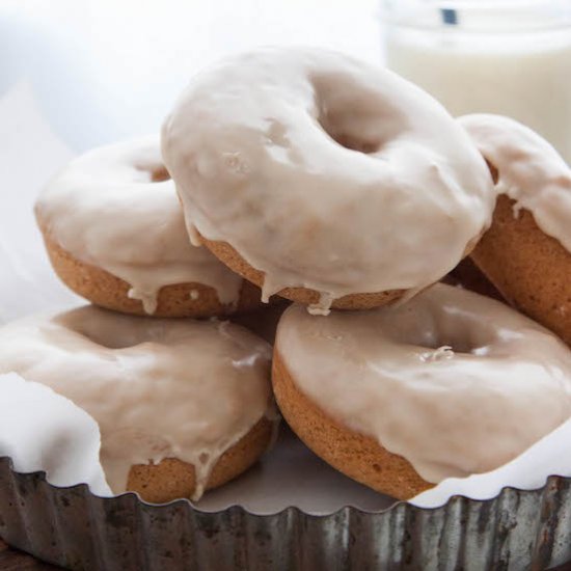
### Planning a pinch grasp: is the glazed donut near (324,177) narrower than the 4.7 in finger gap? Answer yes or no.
Yes.

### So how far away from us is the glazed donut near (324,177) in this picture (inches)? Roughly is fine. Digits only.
15

